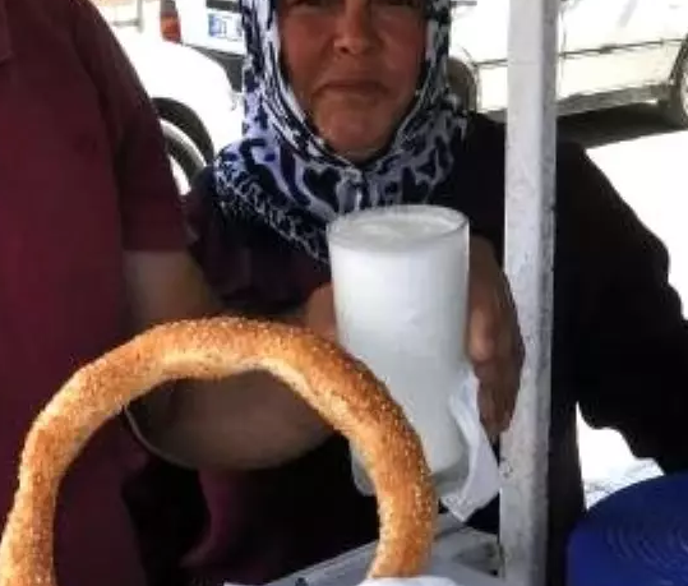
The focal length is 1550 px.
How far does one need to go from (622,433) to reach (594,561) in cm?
81

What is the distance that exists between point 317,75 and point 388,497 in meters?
1.32

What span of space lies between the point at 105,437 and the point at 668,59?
8.83 m

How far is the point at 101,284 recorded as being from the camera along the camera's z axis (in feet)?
5.47

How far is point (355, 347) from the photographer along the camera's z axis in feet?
4.81

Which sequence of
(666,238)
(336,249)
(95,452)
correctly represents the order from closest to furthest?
(336,249), (95,452), (666,238)

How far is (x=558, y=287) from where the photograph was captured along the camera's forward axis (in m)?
2.42

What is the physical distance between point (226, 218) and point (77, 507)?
0.80 metres

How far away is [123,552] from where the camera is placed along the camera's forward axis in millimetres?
1770

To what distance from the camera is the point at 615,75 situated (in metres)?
9.89

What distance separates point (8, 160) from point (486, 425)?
0.59m

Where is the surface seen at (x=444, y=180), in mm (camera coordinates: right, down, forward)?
(157, -177, 2448)

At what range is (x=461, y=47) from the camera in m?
8.68

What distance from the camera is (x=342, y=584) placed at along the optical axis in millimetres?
1617

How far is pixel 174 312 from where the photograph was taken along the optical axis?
5.88ft

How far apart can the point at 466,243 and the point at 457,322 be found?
0.08m

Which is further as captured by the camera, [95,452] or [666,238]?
[666,238]

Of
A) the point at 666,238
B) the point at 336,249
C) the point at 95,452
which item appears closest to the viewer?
the point at 336,249

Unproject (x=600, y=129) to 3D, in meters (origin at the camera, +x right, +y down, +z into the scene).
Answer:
(1.69, -1.09, 10.40)

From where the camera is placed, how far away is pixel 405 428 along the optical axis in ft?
3.88

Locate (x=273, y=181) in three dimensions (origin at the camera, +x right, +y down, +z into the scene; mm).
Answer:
(-108, -171, 2385)
